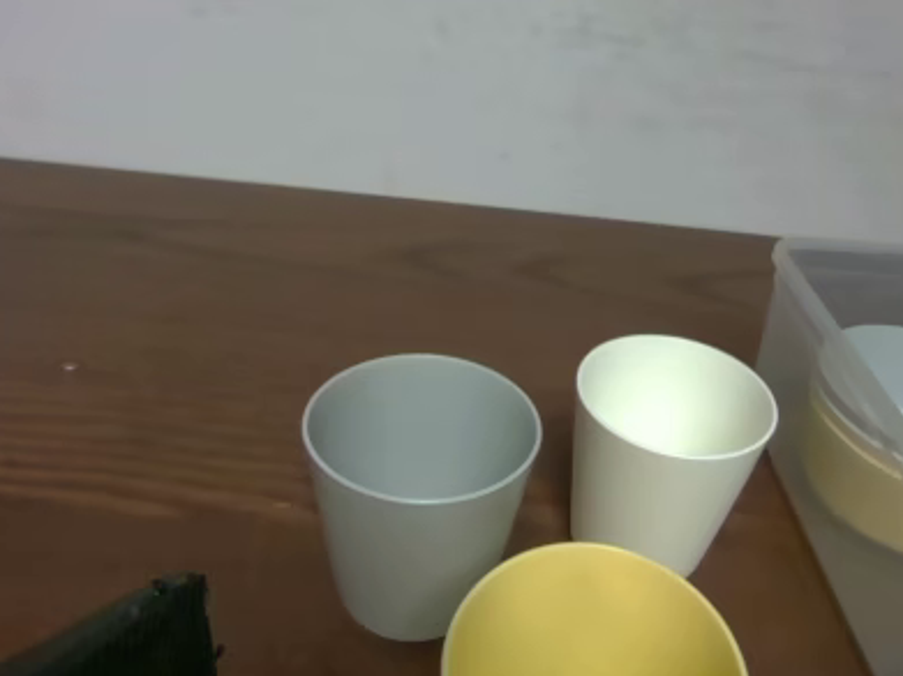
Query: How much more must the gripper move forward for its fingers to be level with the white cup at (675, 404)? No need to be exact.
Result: Close to 21 cm.
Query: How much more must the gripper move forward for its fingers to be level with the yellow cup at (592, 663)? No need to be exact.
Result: Close to 9 cm.
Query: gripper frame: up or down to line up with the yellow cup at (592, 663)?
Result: You'd move down.
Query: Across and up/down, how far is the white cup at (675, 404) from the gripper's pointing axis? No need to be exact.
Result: Go 5 cm right and 9 cm down.
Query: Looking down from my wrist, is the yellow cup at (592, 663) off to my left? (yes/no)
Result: No
